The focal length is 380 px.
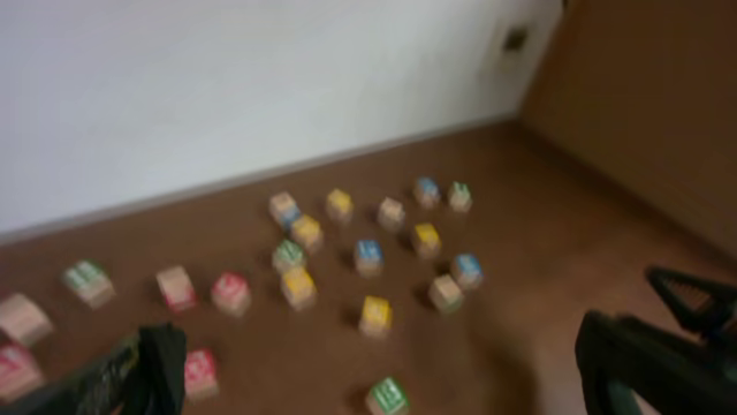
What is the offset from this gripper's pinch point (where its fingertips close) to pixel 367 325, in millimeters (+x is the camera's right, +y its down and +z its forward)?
(0, 116, 383)

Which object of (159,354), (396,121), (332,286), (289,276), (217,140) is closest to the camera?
(159,354)

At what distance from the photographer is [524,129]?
1.050 meters

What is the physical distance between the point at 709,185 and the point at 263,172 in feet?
3.010

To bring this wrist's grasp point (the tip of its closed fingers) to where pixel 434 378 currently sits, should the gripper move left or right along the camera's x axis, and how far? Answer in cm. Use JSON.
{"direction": "right", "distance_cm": 8.2}

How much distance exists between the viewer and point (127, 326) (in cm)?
44.3

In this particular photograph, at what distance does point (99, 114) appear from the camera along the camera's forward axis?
18.32 inches

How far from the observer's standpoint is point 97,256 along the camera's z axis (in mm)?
504

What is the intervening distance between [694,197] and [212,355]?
986 millimetres

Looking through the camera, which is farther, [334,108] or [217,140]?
[334,108]

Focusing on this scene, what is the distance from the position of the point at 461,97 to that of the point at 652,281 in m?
0.589

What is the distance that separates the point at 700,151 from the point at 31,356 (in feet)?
3.803

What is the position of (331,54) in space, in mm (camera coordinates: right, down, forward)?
(-62, -249, 606)

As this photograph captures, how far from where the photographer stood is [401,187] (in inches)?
29.32

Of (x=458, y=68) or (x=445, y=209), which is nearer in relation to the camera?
(x=445, y=209)

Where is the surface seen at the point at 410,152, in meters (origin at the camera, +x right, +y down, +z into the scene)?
(0.094, -0.125, 0.848)

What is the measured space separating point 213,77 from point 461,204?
1.538ft

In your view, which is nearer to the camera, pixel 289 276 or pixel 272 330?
pixel 272 330

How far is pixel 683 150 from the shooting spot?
0.799 m

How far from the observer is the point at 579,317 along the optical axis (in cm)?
57.8

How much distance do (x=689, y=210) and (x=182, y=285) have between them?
1012mm

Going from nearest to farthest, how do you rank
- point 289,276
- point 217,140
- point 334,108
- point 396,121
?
1. point 289,276
2. point 217,140
3. point 334,108
4. point 396,121

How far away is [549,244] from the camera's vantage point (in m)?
0.697

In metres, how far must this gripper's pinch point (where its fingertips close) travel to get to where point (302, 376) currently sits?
0.387

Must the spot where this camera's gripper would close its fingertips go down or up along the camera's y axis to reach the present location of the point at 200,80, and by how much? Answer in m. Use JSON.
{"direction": "up", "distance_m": 0.210}

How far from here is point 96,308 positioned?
45.2 cm

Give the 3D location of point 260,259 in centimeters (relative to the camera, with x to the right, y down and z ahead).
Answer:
(-15.9, 7.6, 55.1)
